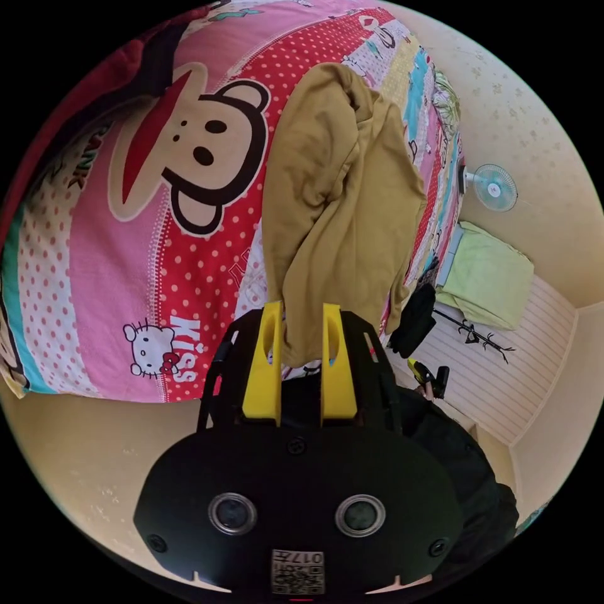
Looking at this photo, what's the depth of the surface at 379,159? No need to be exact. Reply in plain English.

Close to 11 inches.

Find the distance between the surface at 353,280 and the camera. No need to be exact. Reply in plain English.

Around 15 inches.

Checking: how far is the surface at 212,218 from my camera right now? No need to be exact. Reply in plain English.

Approximately 7 inches.

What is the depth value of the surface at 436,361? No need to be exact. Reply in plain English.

Roughly 78 inches from the viewpoint.

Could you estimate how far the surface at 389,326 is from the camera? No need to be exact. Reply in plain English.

Close to 28 inches.

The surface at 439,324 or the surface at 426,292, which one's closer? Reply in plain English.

Pretty sure it's the surface at 426,292.

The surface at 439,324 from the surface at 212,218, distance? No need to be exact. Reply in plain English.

103 inches or so.

